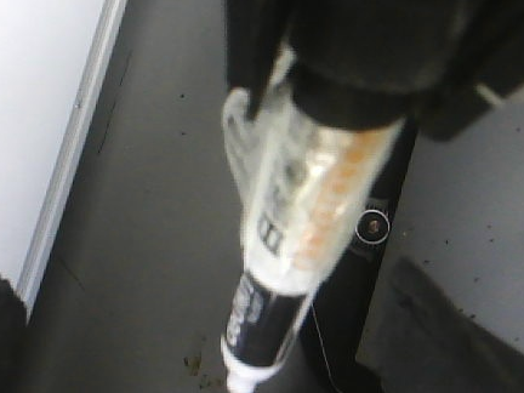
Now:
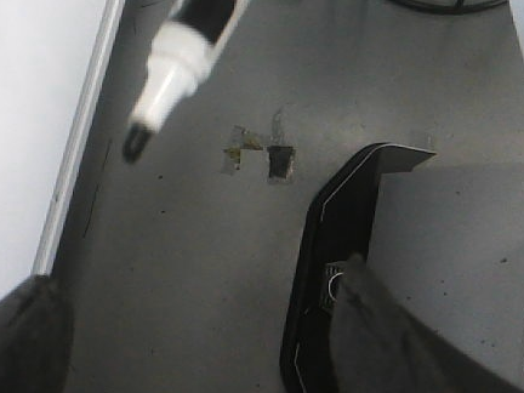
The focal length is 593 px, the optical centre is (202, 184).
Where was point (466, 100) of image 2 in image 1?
hidden
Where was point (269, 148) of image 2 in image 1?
hidden
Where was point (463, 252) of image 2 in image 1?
[519, 197]
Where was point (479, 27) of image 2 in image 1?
out of view
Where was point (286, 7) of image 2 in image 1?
out of view
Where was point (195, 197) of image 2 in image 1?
[217, 120]
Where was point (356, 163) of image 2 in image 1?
hidden
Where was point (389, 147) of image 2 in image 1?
hidden
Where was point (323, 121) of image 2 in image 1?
hidden
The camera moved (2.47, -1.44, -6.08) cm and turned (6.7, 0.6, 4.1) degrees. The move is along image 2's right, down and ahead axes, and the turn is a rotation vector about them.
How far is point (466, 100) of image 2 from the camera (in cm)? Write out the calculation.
Same point in image 1: hidden, so can't triangulate
Depth ≈ 111.8 cm
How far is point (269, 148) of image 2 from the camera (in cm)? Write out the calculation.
Same point in image 1: hidden, so can't triangulate
Depth ≈ 113.0 cm
